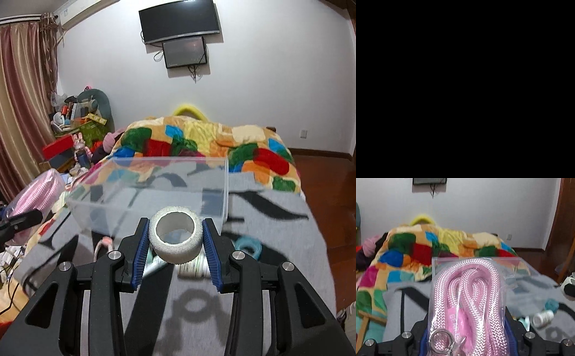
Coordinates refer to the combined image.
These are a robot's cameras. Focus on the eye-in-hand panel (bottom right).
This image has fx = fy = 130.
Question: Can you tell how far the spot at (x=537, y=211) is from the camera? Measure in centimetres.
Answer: Maybe 192.2 centimetres.

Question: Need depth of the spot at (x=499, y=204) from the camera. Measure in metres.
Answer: The depth is 1.733 metres.

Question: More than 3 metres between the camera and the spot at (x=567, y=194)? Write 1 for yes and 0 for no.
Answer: 0

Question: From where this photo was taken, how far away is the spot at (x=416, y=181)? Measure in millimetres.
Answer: The camera is 1229 millimetres from the spot at (x=416, y=181).

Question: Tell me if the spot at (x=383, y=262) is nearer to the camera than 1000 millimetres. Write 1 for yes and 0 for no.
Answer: 1

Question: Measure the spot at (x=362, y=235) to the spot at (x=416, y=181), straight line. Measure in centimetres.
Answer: Approximately 101.6 centimetres.

